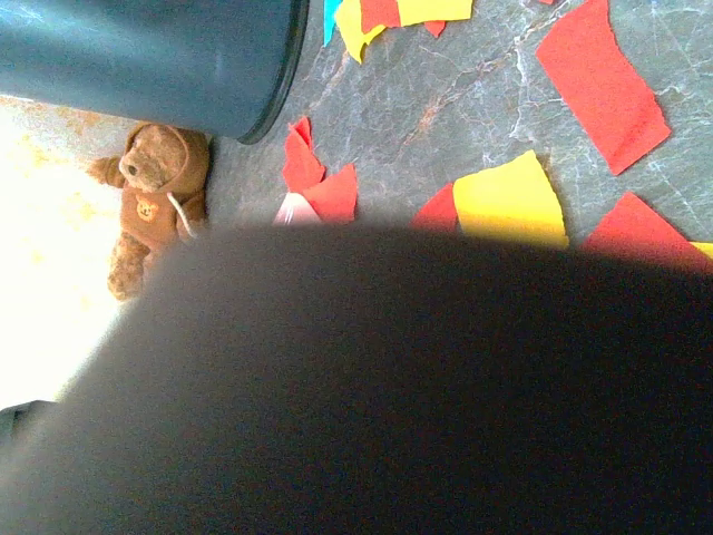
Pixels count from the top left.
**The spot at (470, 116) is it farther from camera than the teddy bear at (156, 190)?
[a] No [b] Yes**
a

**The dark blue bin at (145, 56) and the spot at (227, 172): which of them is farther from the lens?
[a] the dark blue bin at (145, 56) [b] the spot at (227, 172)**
b

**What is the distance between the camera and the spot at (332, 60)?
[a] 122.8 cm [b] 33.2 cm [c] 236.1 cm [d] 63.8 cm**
b

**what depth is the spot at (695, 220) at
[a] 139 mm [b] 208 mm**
a

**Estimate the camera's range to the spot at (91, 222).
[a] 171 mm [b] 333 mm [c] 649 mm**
c

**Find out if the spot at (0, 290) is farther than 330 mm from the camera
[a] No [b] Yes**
b

